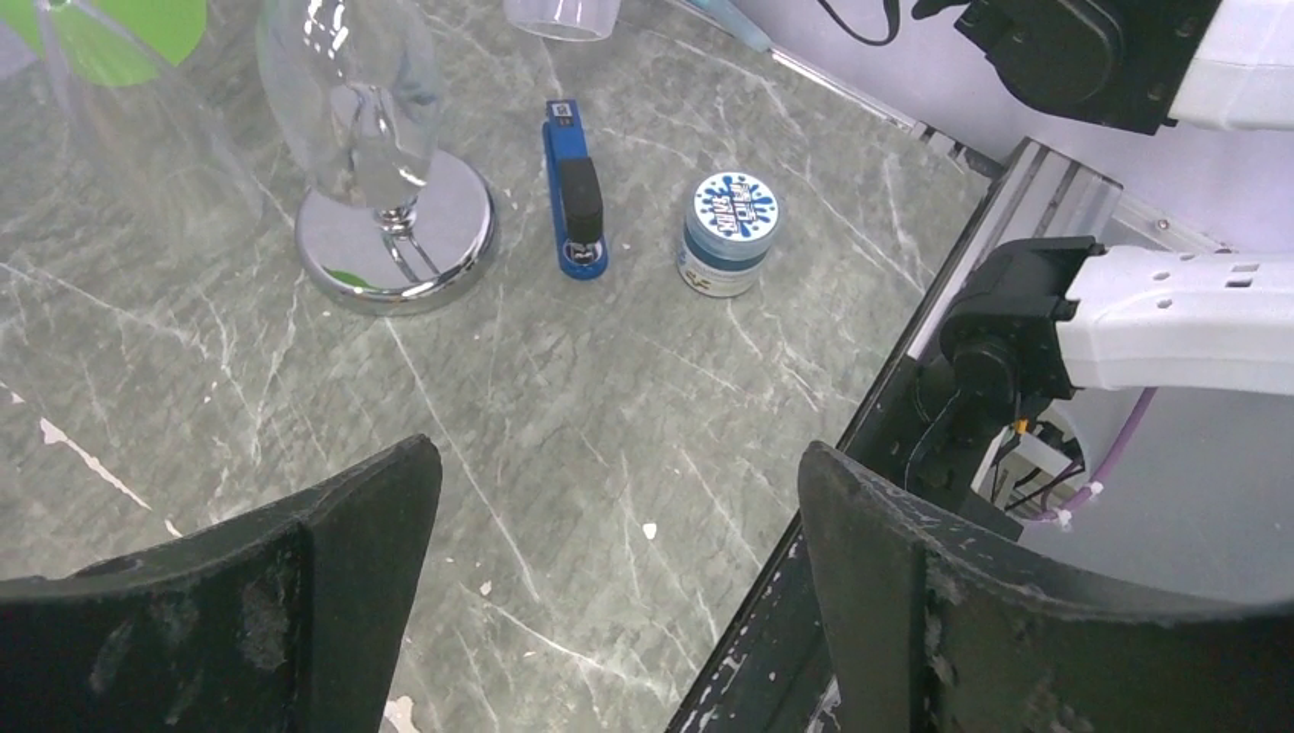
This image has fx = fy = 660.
Looking at the picture, what's the actual width of the blue-and-white tin?
A) 0.060 metres
B) 0.019 metres
C) 0.107 metres
D) 0.033 metres
Answer: A)
The blue-and-white tin: how long?
A) 0.139 metres
B) 0.058 metres
C) 0.089 metres
Answer: C)
